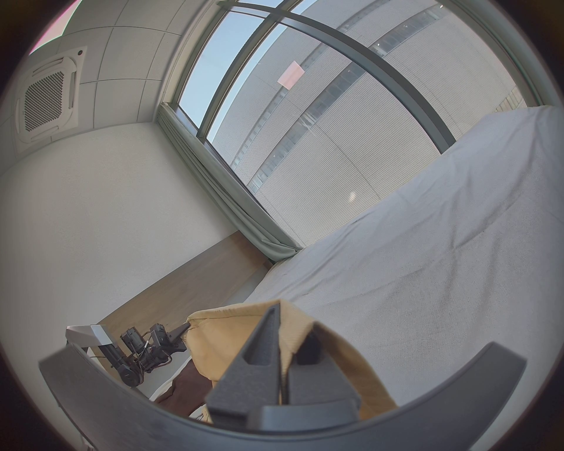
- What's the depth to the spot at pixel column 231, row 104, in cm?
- 115.6 cm
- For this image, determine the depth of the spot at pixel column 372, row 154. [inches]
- 32.3 in
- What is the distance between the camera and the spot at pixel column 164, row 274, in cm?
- 86.5 cm
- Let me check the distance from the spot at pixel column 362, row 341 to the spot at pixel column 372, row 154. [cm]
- 99.8 cm
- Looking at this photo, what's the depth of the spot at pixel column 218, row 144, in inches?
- 54.6 in
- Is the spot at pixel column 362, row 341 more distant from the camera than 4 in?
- yes
